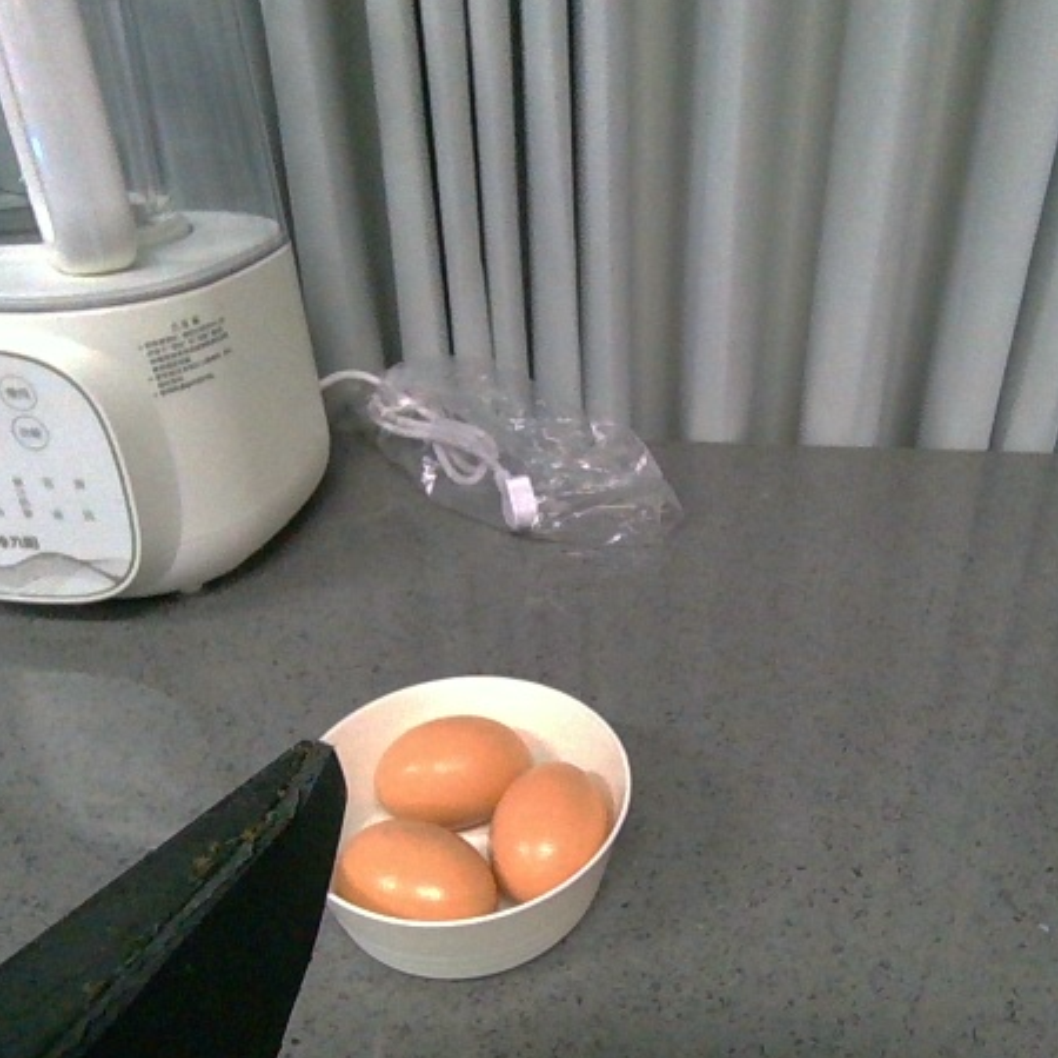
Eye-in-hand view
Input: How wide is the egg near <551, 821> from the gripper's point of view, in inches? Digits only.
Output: 2
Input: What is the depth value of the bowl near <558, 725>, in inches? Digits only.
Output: 15
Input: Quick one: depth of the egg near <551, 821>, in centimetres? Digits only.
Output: 31
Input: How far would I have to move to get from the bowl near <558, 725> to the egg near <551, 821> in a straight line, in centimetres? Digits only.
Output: 6
